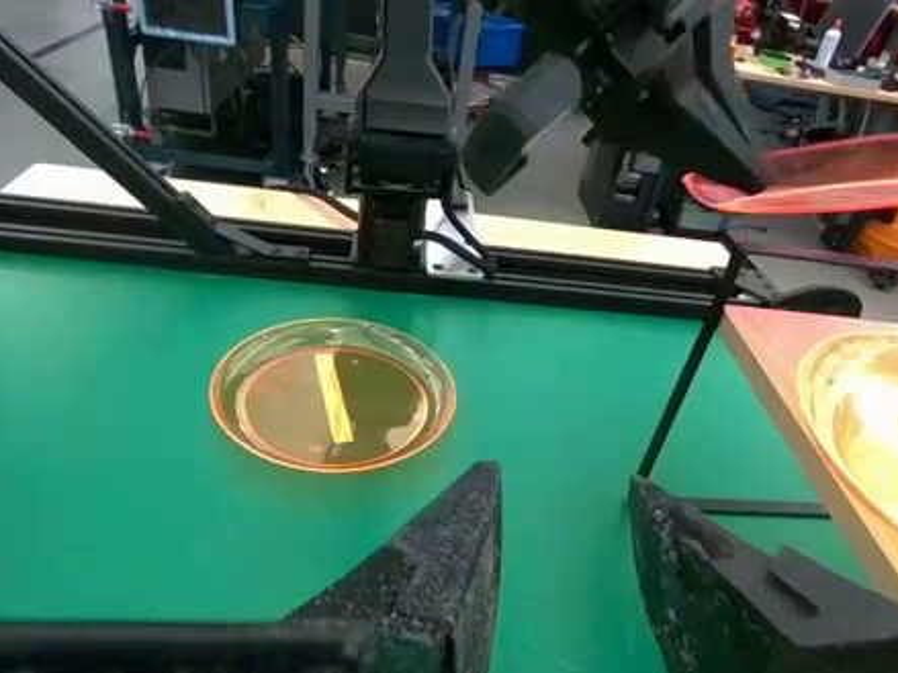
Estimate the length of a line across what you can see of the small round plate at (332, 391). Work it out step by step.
Actual span ≈ 15.6 cm
Opposite edges: (209, 394), (455, 394)
Span in the image = 455 - 209 = 246 px
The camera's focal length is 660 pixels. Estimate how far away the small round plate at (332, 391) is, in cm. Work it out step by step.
Depth = focal length * actual span / span in the image = 660 * 15.6 / 246 = 41.9 cm
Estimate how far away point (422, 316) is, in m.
0.537
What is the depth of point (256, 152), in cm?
263.1
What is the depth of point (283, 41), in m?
2.349
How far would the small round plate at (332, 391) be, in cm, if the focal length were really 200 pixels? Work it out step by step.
Depth = focal length * actual span / span in the image = 200 * 15.6 / 246 = 12.7 cm
